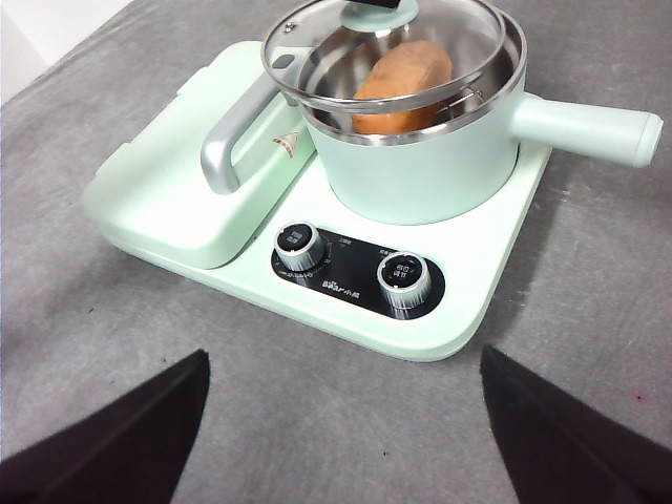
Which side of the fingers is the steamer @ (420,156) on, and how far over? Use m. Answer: 0.047 meters to the right
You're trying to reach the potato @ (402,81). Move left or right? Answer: Right
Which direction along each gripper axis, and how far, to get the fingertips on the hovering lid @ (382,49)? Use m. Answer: 0.027 meters to the right, 0.083 meters up, 0.265 meters forward
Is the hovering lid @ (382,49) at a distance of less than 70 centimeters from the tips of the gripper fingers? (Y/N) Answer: Y
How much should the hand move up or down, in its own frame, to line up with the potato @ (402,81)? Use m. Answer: 0.063 meters up
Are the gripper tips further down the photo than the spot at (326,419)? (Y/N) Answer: N
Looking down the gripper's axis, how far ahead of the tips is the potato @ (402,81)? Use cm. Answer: About 23.3 centimeters
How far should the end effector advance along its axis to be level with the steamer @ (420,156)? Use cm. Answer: About 19.4 centimeters
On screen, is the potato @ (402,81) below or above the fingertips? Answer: Above
